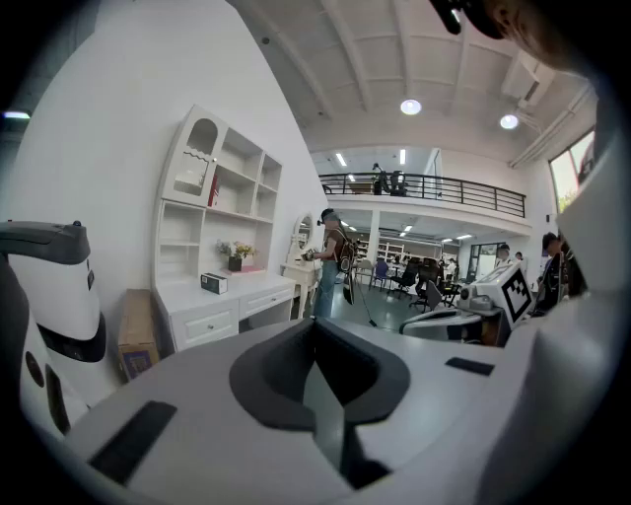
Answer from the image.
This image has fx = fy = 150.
The scene depth at pixel <379, 118> is 3.65 meters.
From the viewpoint of this photo, pixel <239, 165> is 1.23 meters away.
Pixel <450, 269> and pixel <239, 165> sit about 6.51 meters from each other.
Comparing pixel <361, 214> and pixel <400, 272>, the smaller distance from the camera belongs to pixel <400, 272>.
The camera's distance to pixel <450, 269> comes out to 4.20 meters.
From where the picture was taken, pixel <231, 281> is about 1.02 meters away.
